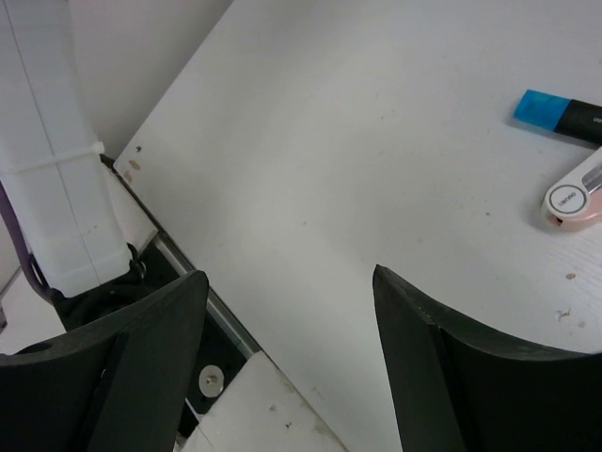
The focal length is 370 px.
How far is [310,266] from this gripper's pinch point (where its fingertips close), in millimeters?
203

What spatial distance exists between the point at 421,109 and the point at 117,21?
1.362 feet

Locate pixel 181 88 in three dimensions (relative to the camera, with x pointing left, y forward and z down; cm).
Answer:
(17.3, 52.6, -19.8)

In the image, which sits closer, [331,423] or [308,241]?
[331,423]

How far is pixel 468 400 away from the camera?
0.211 feet

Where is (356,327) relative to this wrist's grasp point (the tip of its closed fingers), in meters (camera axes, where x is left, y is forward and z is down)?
(-0.051, 0.166, 0.064)

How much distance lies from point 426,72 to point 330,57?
0.374 feet

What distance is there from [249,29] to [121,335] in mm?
504

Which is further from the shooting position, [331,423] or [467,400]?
[331,423]

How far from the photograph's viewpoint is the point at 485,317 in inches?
10.76

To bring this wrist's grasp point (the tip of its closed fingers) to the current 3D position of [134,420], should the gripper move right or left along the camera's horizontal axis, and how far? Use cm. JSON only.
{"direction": "left", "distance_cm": 3.4}

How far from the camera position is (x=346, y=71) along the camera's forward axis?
1.310ft

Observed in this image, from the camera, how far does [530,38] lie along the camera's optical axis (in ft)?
1.046

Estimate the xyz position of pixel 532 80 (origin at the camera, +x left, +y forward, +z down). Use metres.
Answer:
(-0.192, 0.307, -0.124)

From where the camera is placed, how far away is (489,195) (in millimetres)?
297

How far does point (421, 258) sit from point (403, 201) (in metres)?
0.054

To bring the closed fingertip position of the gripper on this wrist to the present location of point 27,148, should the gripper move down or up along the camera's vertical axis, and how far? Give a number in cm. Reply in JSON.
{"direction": "up", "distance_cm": 6.4}

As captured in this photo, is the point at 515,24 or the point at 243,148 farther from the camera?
the point at 243,148

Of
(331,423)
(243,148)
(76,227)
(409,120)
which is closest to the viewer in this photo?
(76,227)

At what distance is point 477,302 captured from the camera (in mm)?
279

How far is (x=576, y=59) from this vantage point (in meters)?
0.296

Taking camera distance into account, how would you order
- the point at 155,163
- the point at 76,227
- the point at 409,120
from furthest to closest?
the point at 155,163 > the point at 409,120 > the point at 76,227

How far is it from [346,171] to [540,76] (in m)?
0.180

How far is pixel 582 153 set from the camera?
0.275 m

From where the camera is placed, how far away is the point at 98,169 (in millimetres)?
241

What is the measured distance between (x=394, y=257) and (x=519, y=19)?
241mm

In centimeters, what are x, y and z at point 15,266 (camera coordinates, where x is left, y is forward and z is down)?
(45.6, 58.3, 6.1)
